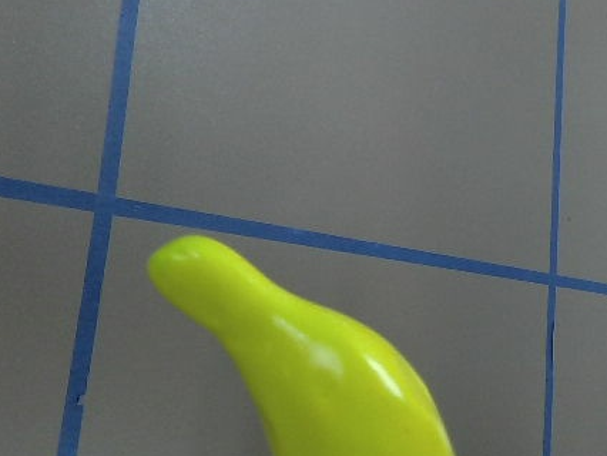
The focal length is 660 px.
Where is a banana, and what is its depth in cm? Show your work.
Position in the image: (361, 449)
Edge pixels: (264, 424), (394, 349)
Size in pixels = sqrt((394 - 264)**2 + (424 - 349)**2) = 150 px
Physical size ~ 3.3 cm
Depth = focal length * physical size / size in pixels = 660 * 3.3 / 150 = 14.5 cm
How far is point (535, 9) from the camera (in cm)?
59.0
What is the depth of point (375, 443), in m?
0.14
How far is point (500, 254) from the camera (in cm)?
53.8
